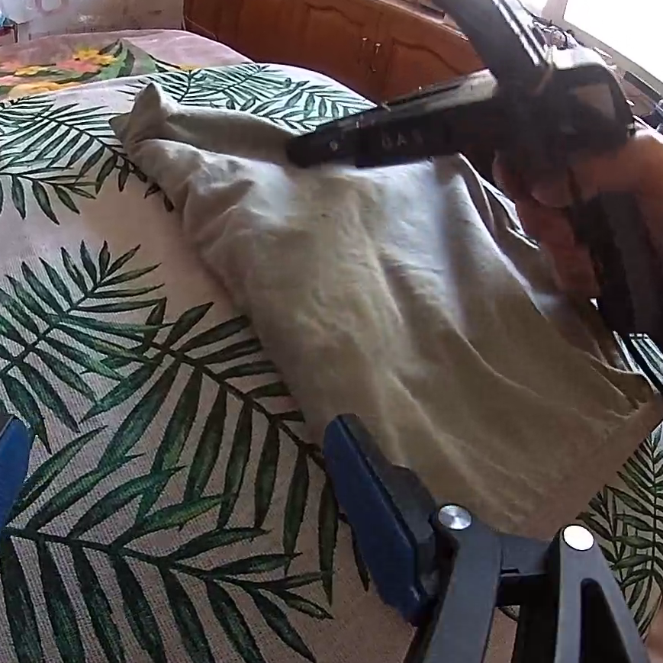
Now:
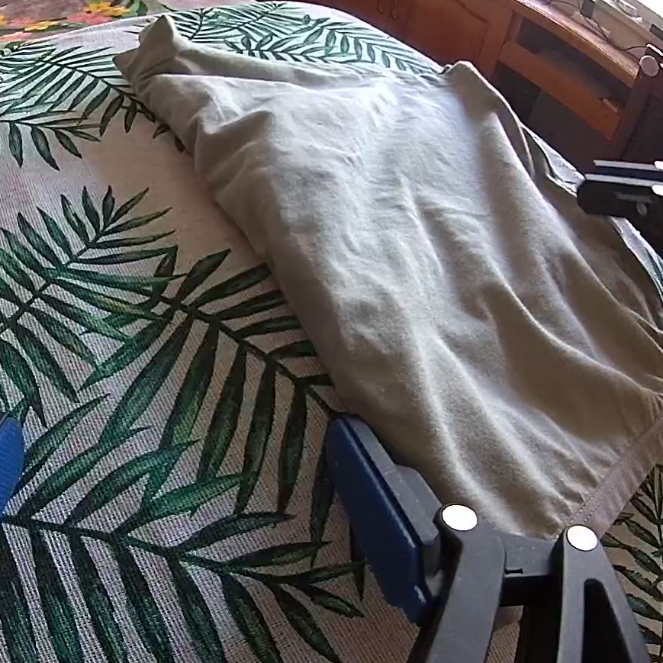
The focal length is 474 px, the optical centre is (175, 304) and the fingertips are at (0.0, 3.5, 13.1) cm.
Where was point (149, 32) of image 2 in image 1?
[141, 97]
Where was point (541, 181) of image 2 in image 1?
[500, 235]
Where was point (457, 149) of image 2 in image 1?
[421, 210]
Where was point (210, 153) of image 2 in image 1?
[197, 215]
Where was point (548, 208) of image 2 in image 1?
[504, 261]
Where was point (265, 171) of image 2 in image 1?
[246, 232]
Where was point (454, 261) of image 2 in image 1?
[412, 312]
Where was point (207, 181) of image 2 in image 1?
[194, 240]
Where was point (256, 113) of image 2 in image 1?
[240, 179]
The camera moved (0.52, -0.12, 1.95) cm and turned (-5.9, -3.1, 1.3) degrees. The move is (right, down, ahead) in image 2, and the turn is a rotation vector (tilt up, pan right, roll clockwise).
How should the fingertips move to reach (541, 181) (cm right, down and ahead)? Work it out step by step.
In image 1: (500, 235)
Lens distortion: too large to triangulate
Estimated depth ≈ 18.6 cm
Right of the camera ≈ 19.1 cm
Down from the camera ≈ -6.4 cm
Offset = (right, down, depth) - fingertips = (19.1, -6.4, 18.6) - (0.0, 3.5, 13.1) = (19.1, -9.9, 5.5) cm
Would closing now pinch that exact spot? no
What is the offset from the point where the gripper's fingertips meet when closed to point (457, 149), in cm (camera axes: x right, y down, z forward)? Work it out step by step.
In image 1: (421, 210)
Lens distortion: too large to triangulate
Estimated depth ≈ 19.5 cm
Right of the camera ≈ 14.0 cm
Down from the camera ≈ -7.7 cm
Offset = (right, down, depth) - fingertips = (14.0, -7.7, 19.5) - (0.0, 3.5, 13.1) = (14.0, -11.2, 6.4) cm
Would closing now pinch that exact spot? no
